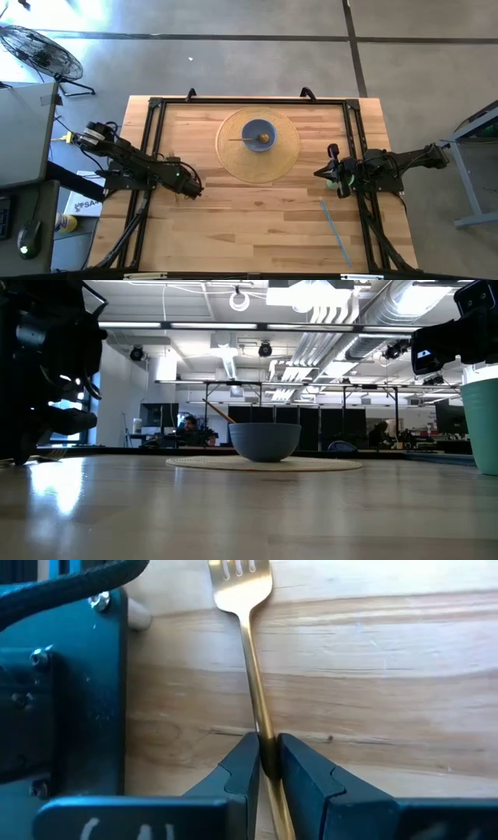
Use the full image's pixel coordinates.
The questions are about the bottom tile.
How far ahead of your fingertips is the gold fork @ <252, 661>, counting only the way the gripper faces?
14 mm.
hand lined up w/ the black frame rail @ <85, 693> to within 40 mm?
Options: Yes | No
No
